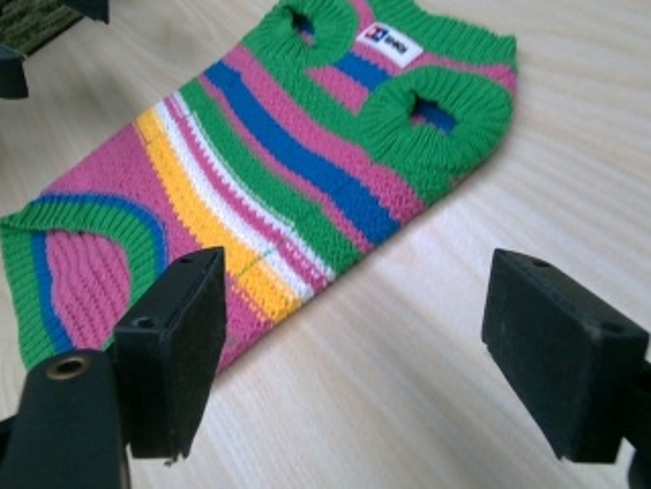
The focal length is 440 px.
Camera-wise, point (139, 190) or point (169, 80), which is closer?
point (139, 190)
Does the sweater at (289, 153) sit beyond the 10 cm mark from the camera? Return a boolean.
True
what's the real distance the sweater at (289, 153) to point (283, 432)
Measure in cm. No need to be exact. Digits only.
12
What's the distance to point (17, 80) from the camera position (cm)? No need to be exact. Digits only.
19
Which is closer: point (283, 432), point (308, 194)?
point (283, 432)
